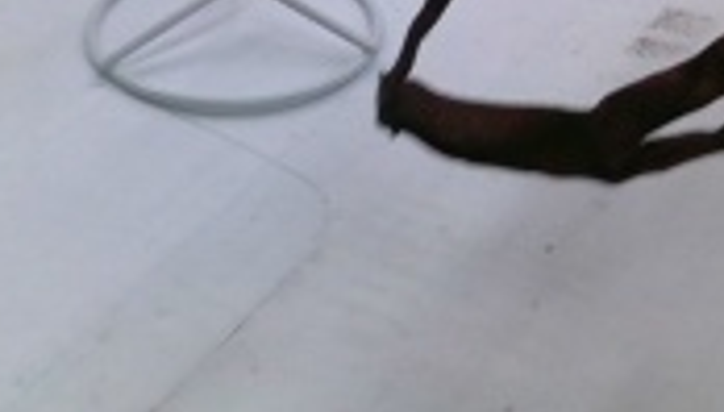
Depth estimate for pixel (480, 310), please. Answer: About 30.2 cm.
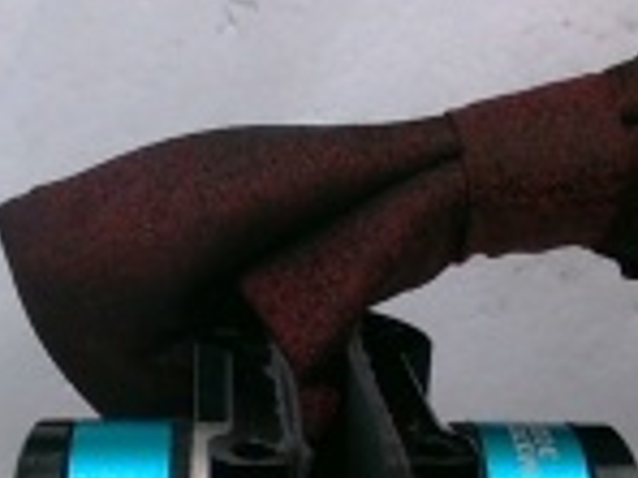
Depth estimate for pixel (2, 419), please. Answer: About 15.8 cm.
